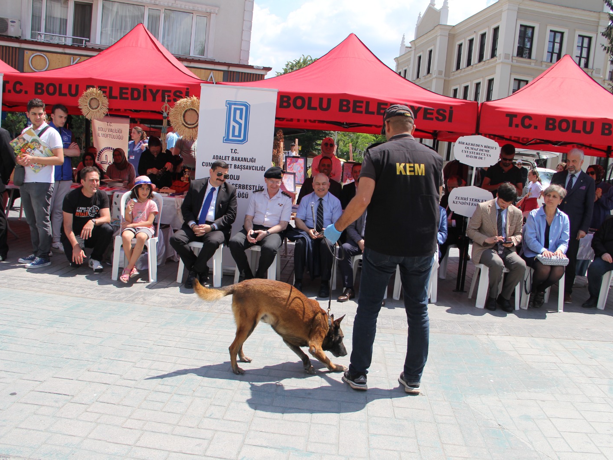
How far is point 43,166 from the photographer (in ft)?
20.5

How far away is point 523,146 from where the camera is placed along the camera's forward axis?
30.9ft

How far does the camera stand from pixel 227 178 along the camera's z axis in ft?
21.6

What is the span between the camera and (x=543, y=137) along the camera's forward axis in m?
6.36

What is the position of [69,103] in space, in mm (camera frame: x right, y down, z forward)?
(-3551, -1900, 7212)

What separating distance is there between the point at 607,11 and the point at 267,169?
3319cm

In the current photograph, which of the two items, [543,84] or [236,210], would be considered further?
[543,84]

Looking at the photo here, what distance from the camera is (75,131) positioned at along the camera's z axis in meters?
16.2

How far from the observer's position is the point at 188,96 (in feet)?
22.9

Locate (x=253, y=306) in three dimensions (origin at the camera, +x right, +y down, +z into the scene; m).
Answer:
(-0.39, 0.56, 3.50)

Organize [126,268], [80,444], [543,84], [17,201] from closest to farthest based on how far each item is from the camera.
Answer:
[80,444] → [126,268] → [543,84] → [17,201]

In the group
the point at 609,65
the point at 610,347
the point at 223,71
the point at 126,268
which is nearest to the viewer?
the point at 610,347

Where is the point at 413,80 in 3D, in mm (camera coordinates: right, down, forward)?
(9639, -13480, 42629)

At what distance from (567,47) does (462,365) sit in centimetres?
3290

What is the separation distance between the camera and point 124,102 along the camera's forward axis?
7.09 m

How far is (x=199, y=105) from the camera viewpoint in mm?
6585

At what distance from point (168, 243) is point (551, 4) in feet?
104

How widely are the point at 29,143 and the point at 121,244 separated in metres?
1.85

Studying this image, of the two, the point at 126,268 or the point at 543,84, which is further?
the point at 543,84

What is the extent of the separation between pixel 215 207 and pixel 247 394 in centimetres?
333

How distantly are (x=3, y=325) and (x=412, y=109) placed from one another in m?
5.35

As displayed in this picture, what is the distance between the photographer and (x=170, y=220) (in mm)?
7002

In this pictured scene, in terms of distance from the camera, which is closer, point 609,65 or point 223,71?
point 223,71
